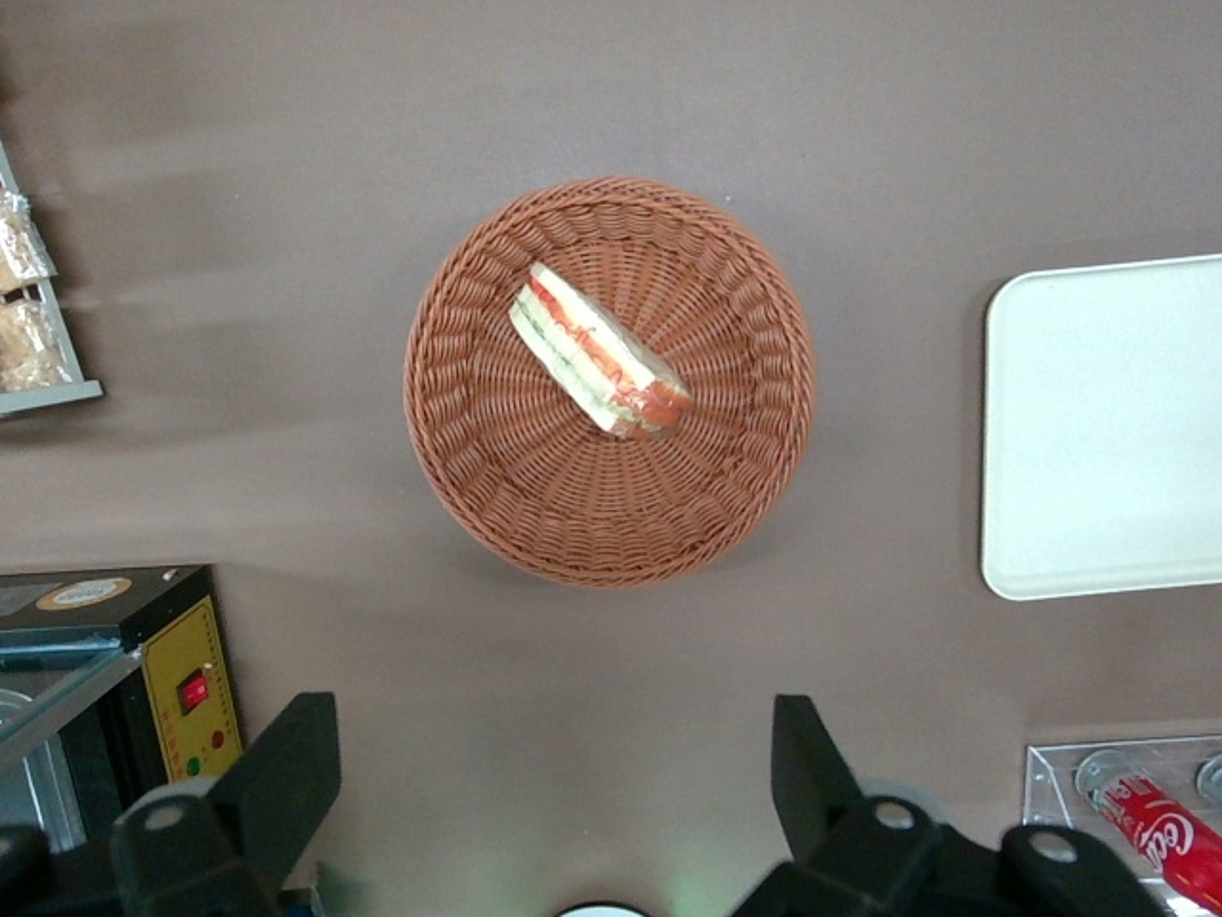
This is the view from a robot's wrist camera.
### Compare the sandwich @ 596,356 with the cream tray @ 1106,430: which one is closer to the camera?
sandwich

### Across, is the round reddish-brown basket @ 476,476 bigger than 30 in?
nope

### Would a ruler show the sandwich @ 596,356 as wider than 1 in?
yep

